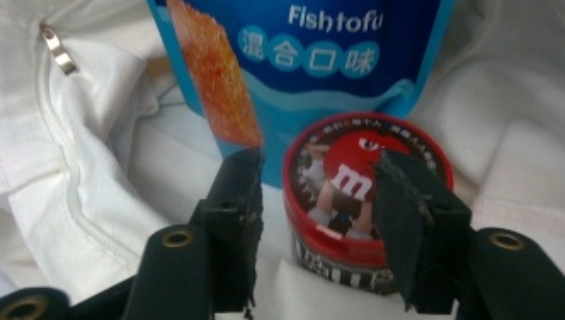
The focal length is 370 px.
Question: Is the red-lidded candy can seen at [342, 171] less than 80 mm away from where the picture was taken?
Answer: No

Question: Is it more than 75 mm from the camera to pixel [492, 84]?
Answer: Yes

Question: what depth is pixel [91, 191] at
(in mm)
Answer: 158 mm

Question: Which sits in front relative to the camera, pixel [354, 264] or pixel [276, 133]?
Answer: Pixel [354, 264]

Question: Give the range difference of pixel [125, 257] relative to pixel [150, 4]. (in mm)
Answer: -64 mm

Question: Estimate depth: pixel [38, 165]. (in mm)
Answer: 176 mm

